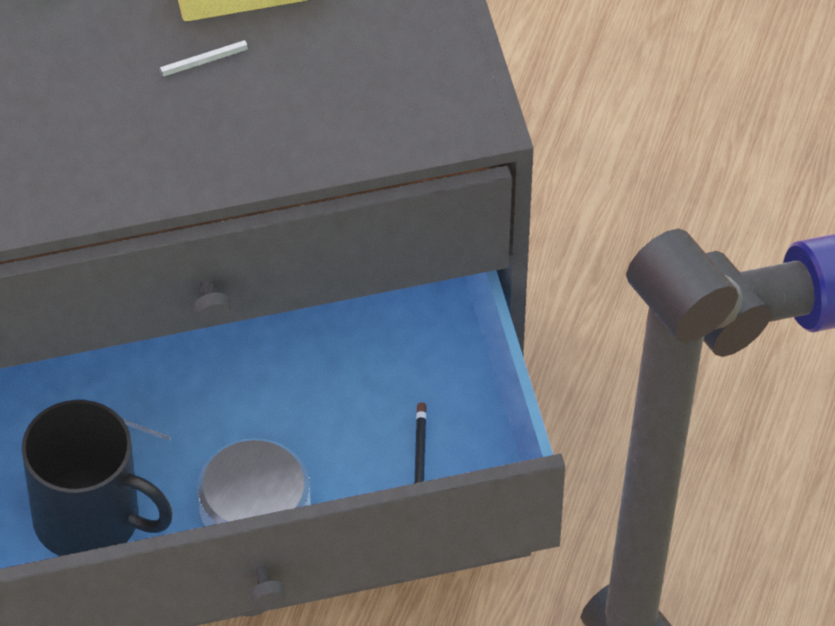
farther item, the mug at pixel (85, 479) vs pixel (537, 250) - Pixel (537, 250)
est. distance the mug at pixel (85, 479) to the pen at pixel (420, 442) - 0.26 m
distance from pixel (698, 322) to the can at pixel (251, 482) - 0.41 m
